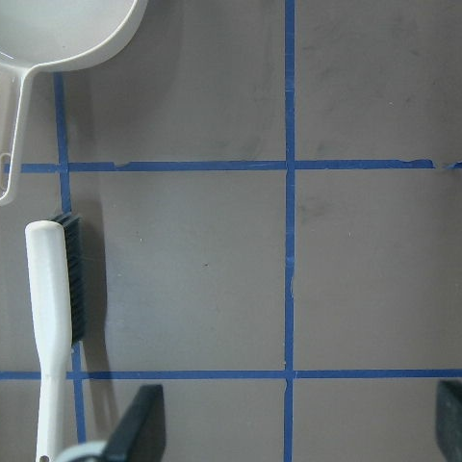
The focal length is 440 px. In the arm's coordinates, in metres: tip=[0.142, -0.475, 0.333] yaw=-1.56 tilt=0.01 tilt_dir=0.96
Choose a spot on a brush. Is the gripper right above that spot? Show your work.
Brush: pixel (52, 240)
Where the gripper would land: (280, 257)
Error right in the image ≈ -0.224 m
Error up in the image ≈ 0.028 m
Image right, in the arm's axes = (cos(yaw), sin(yaw)) = (cos(-1.56), sin(-1.56)) = (0.011, -1.000)
Image up, in the arm's axes = (-sin(yaw), cos(yaw)) = (1.000, 0.011)
Move = error right × image right + error up × image up = -0.224 × (0.011, -1.000) + 0.028 × (1.000, 0.011) = (0.026, 0.224) m
Target = tip + move = (0.142, -0.475) + (0.026, 0.224) = (0.168, -0.251) m
Length of the move = √(0.026² + 0.224²) = 0.226 m
Lined up (within 0.02 m)? 0.226 ≥ 0.02, so no
